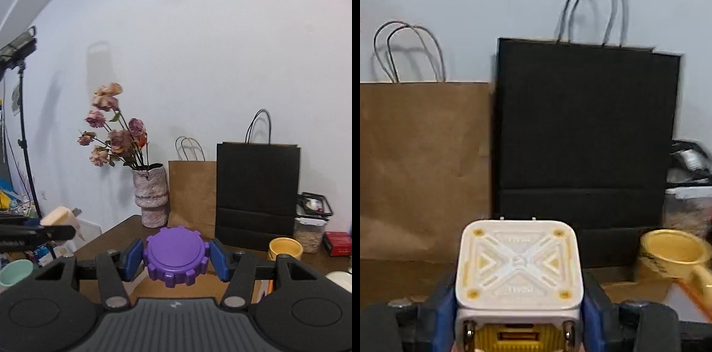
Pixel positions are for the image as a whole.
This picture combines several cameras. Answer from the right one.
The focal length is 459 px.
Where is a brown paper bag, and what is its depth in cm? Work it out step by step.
Pixel: (419, 167)
Opposite edges: (419, 27), (419, 260)
Apparent size = 260 - 27 = 233 px
Physical size ≈ 34.5 cm
Depth = focal length * physical size / apparent size = 459 * 34.5 / 233 = 68.0 cm
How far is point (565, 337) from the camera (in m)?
0.129
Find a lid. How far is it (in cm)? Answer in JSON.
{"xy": [696, 178], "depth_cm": 68.4}
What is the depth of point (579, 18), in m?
0.670
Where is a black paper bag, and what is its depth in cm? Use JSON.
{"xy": [584, 143], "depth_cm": 62.5}
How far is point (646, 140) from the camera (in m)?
0.635
